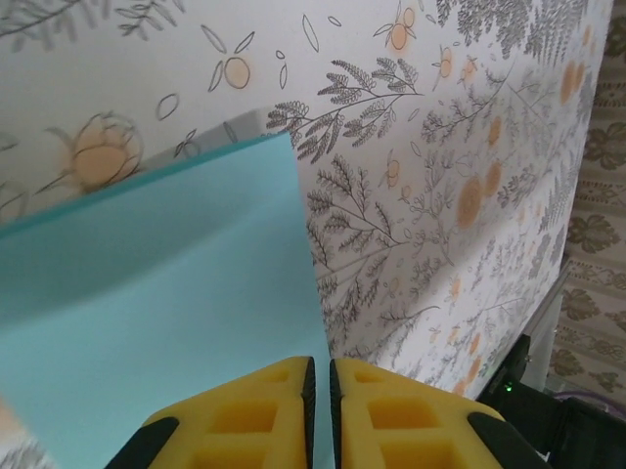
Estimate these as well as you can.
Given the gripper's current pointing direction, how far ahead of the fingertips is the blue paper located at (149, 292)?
2.4 cm

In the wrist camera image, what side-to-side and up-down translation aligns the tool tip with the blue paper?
left by 5.1 cm / up by 0.7 cm

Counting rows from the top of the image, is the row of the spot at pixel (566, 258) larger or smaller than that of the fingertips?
smaller

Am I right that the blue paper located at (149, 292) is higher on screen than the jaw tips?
yes

